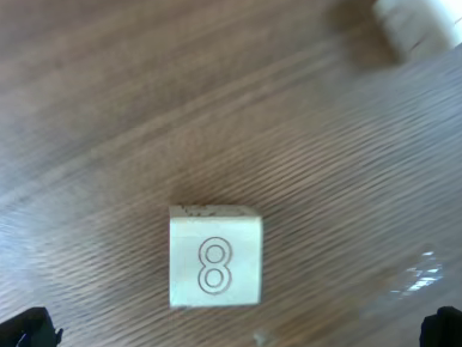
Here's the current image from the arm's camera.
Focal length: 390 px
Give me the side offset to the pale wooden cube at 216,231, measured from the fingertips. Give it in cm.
Looks like 0.9 centimeters to the left.
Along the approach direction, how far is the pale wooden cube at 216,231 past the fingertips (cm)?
Close to 3.9 centimeters.
